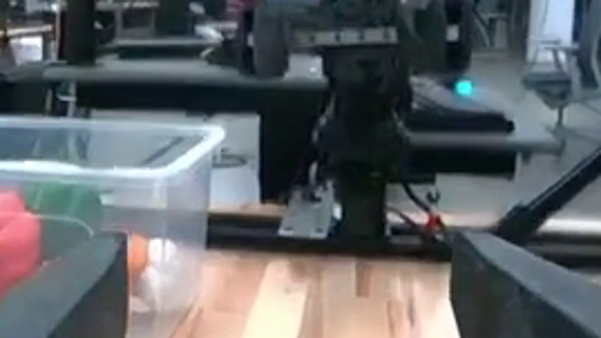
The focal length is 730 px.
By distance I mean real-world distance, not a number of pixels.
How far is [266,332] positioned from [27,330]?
531mm

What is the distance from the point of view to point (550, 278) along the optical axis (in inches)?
3.59

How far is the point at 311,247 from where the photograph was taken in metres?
0.770

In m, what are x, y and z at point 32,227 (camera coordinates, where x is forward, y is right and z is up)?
(0.512, -0.195, -0.042)

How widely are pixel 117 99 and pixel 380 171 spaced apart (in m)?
0.540

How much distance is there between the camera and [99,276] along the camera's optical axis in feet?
0.285

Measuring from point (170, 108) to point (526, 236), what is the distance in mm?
589

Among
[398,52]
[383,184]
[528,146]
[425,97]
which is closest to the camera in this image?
[398,52]

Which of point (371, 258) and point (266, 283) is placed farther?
point (371, 258)

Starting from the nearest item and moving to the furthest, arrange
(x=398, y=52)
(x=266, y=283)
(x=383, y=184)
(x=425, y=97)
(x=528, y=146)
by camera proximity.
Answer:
(x=398, y=52), (x=266, y=283), (x=383, y=184), (x=528, y=146), (x=425, y=97)

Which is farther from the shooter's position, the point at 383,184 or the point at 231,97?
the point at 231,97

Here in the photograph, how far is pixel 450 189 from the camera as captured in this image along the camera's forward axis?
1.113 m

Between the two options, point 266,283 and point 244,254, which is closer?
point 266,283

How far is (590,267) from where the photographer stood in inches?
29.66

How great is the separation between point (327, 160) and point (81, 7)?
2.035ft

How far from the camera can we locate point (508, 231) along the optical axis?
2.471 ft

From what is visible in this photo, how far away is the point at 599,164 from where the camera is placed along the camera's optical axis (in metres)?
0.725

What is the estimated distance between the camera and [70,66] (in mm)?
1164

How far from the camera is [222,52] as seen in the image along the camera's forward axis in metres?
1.217

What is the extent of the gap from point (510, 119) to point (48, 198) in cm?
80.0

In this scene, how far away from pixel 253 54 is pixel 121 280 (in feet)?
1.709

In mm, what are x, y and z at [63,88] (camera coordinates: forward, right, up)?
(1140, -386, 131)

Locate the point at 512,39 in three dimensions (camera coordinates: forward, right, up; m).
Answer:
(5.274, 1.491, 0.927)
